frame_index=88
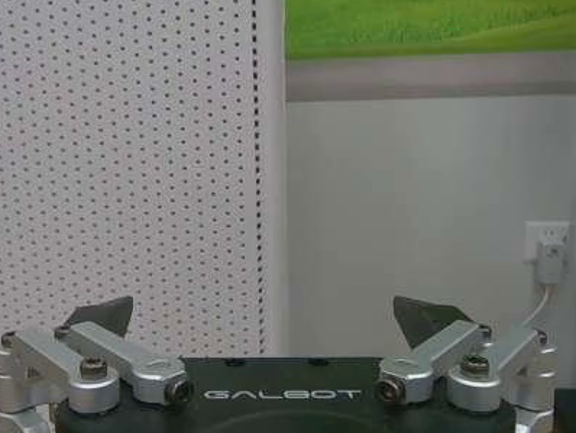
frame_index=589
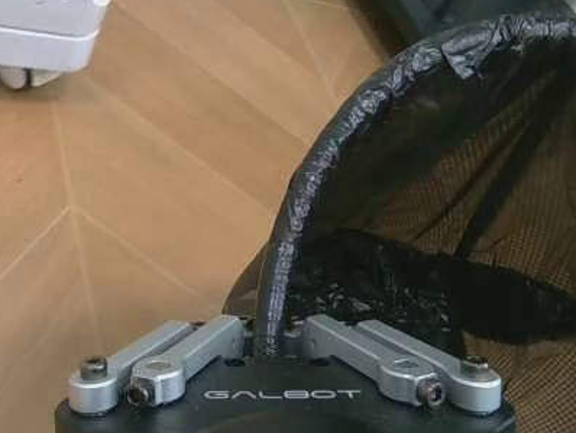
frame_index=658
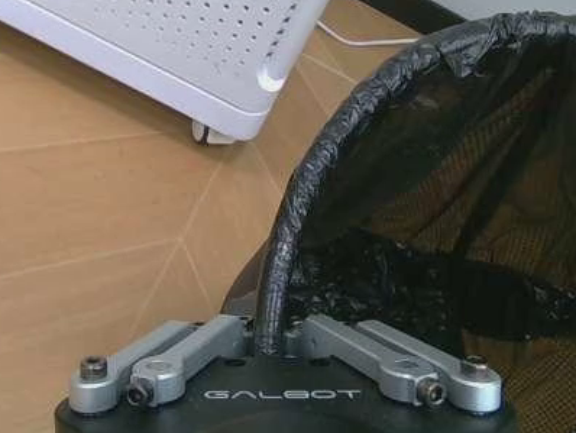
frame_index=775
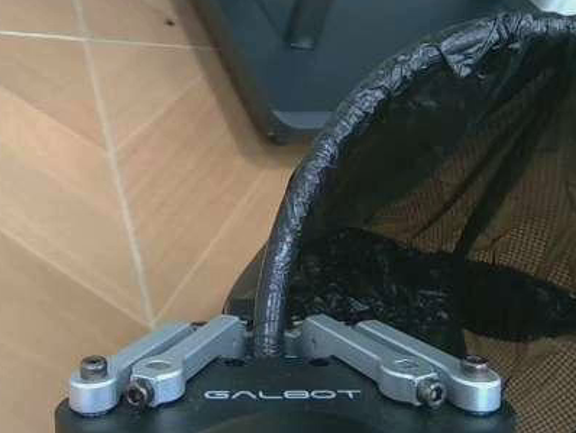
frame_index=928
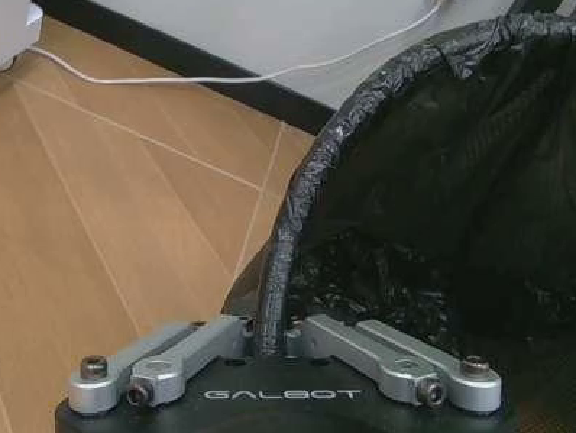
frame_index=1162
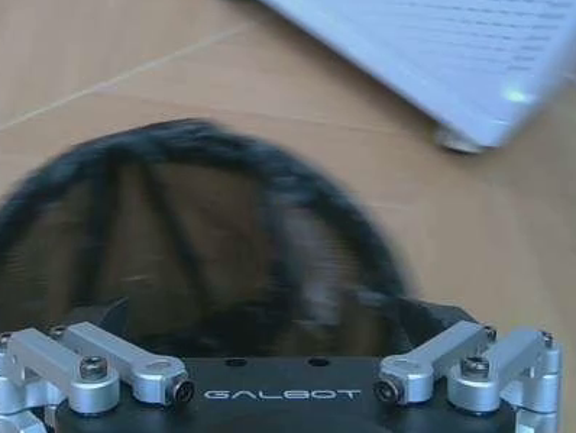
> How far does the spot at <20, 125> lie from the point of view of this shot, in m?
approx. 0.676 m
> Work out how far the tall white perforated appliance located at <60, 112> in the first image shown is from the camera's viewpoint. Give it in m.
approx. 0.663 m
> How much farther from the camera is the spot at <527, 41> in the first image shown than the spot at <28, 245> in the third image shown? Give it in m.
0.605 m
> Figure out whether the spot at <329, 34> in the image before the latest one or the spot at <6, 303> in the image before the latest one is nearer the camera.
the spot at <6, 303> in the image before the latest one
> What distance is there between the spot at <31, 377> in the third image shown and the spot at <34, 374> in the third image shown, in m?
approx. 0.003 m
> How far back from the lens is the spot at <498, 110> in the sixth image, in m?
approx. 0.716 m
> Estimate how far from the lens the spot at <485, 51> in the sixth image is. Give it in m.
approx. 0.681 m
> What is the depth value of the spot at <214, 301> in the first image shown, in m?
approx. 0.723 m
